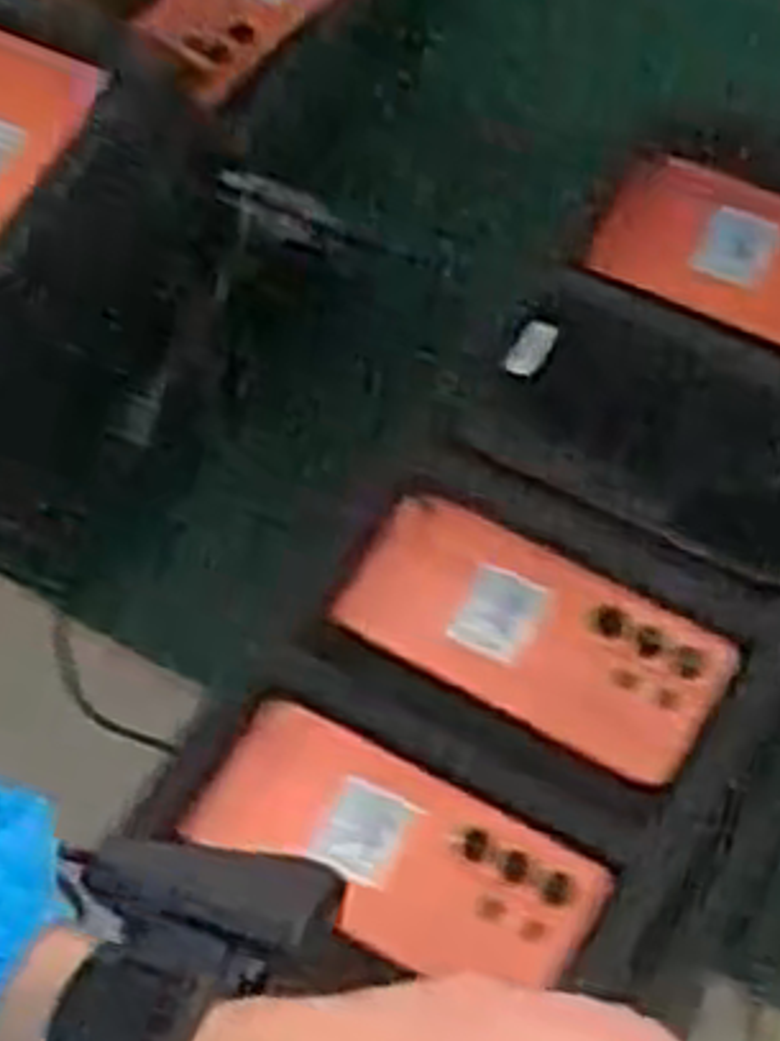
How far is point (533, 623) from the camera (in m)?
0.760
